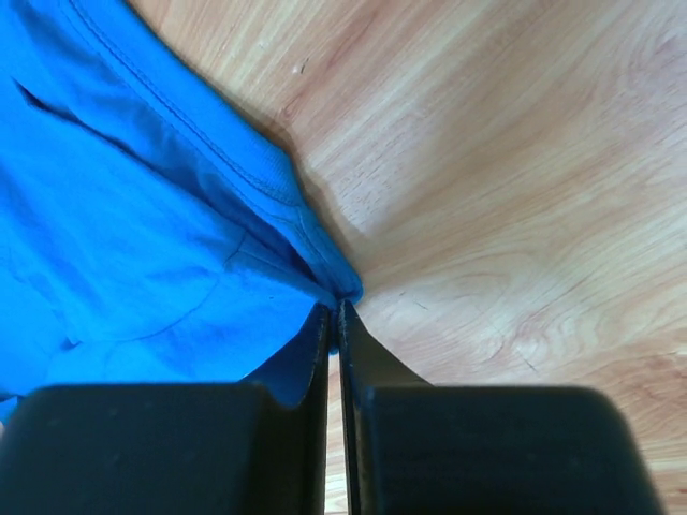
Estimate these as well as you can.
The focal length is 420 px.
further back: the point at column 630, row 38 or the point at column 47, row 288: point at column 47, row 288
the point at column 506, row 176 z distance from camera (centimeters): 10.8
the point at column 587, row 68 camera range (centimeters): 8.8
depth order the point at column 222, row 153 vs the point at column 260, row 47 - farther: point at column 222, row 153
